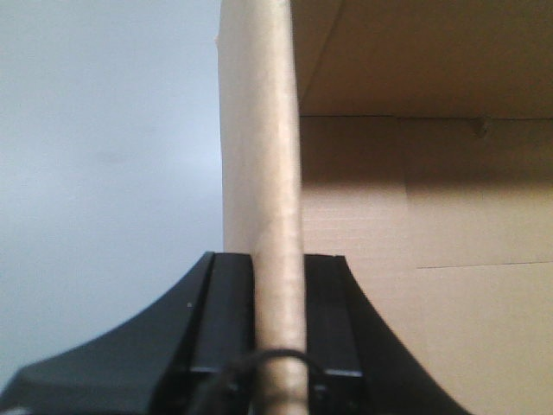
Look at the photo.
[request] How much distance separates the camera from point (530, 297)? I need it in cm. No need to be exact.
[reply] ~32cm
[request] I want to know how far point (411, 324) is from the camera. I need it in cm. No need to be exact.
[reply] ~30cm
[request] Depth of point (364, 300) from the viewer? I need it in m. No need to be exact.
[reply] ~0.09m
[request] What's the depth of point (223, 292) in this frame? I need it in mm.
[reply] ~94mm
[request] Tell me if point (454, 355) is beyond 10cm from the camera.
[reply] yes
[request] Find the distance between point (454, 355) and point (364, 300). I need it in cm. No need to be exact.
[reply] ~25cm
